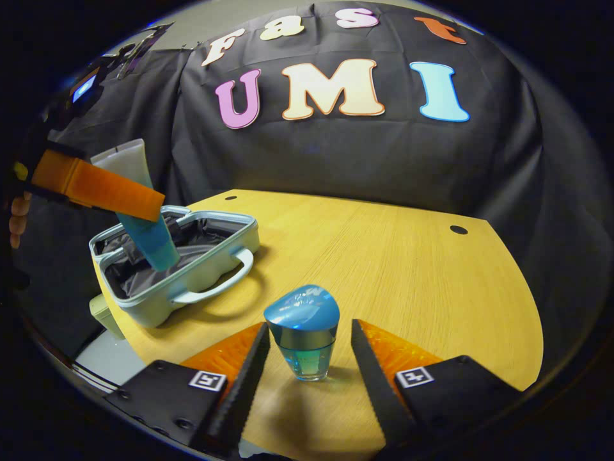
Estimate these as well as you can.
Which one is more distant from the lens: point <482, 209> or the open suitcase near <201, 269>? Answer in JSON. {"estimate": "point <482, 209>"}
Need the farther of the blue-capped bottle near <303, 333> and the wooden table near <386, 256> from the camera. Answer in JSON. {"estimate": "wooden table"}
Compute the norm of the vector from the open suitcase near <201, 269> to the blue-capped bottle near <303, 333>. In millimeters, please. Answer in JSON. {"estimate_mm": 250}
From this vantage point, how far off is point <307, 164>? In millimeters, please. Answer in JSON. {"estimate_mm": 751}
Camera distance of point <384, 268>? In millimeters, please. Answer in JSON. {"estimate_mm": 357}
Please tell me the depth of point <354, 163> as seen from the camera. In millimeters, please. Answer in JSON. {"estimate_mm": 680}
